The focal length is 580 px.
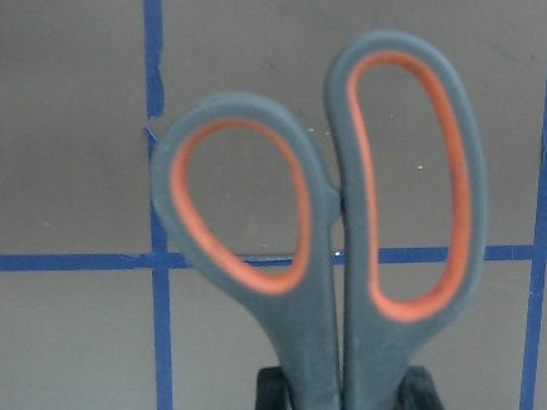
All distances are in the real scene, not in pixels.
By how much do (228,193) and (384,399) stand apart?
0.215m

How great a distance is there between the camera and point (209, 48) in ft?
1.088

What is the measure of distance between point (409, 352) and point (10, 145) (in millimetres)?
270

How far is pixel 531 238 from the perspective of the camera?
36.8 centimetres

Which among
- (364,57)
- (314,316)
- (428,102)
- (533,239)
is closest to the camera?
(314,316)

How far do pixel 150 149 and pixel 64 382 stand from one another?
0.503 ft

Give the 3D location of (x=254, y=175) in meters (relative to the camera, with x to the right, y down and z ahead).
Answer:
(-0.011, -0.018, 0.347)

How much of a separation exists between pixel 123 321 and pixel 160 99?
13.5cm

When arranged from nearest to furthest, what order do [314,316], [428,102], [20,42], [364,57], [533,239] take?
[314,316] < [364,57] < [20,42] < [428,102] < [533,239]

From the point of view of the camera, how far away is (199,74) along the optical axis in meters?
0.334

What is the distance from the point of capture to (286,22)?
332 millimetres

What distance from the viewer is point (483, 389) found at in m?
0.386

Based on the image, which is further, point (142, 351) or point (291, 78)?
point (142, 351)

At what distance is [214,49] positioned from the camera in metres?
0.332

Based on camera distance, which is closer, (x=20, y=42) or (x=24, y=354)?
(x=20, y=42)

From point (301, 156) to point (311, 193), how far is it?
0.010 metres

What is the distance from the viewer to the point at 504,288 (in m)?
0.373

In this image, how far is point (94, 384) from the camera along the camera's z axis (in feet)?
1.196

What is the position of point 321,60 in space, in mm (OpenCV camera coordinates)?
(28, -84, 337)

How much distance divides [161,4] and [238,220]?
0.130m

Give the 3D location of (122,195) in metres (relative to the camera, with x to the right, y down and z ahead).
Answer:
(-0.087, -0.006, 0.343)

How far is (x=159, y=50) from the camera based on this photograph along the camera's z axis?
330 mm

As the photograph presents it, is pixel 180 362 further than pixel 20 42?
Yes
